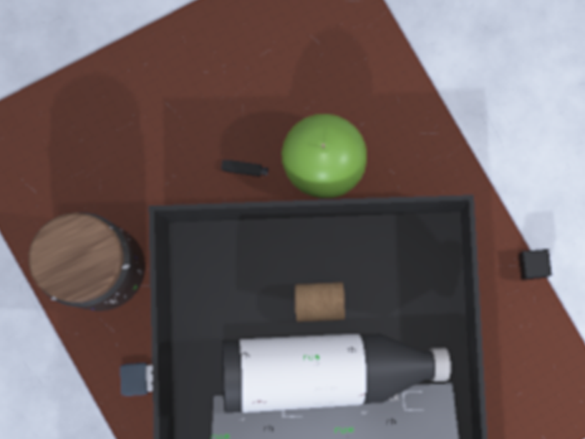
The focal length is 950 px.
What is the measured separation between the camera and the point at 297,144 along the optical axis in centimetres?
90.5

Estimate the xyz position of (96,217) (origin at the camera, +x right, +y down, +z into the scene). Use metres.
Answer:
(-0.174, 0.000, 0.896)

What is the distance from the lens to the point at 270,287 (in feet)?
3.124

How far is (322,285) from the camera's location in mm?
921

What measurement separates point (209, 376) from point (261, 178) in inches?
8.02

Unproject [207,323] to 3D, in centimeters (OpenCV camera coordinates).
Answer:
(-8.2, 10.3, 95.0)

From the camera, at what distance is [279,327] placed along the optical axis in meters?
0.946

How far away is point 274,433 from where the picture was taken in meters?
0.859

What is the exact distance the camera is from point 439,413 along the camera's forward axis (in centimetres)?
85.8

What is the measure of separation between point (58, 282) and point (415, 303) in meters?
0.333

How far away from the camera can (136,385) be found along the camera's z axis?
0.941m

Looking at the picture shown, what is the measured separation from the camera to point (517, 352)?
3.051ft
